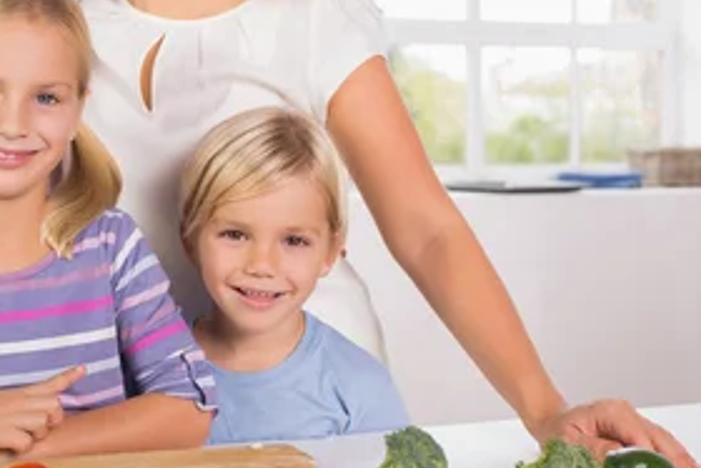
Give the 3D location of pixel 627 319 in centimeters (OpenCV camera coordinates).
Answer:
(86, 26, 461)

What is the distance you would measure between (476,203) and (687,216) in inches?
30.4

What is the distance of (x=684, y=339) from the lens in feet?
15.4

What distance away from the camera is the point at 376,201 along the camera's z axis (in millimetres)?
2108

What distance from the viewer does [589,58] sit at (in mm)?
5264

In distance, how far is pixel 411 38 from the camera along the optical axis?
4.87m

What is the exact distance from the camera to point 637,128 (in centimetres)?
537

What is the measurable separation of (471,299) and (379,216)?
0.24 m

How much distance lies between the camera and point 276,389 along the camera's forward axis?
1.99m

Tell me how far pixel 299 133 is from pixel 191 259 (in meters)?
0.25

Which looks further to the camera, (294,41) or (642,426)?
(294,41)

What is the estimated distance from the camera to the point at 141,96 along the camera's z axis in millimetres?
2067

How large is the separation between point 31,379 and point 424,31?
130 inches

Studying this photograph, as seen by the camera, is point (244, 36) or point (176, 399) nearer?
point (176, 399)

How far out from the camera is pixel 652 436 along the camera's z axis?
1543mm

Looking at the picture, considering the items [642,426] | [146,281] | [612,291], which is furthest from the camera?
[612,291]

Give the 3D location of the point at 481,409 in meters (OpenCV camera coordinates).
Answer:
(0.39, 0.52, 4.36)

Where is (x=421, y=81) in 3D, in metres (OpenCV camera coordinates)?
(0.24, -0.52, 4.95)

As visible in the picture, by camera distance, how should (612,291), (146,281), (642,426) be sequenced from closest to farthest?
(642,426)
(146,281)
(612,291)

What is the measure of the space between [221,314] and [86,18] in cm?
46

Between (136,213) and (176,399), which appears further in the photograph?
(136,213)

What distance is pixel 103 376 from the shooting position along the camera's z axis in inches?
71.0

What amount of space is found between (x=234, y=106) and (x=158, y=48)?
0.14 m
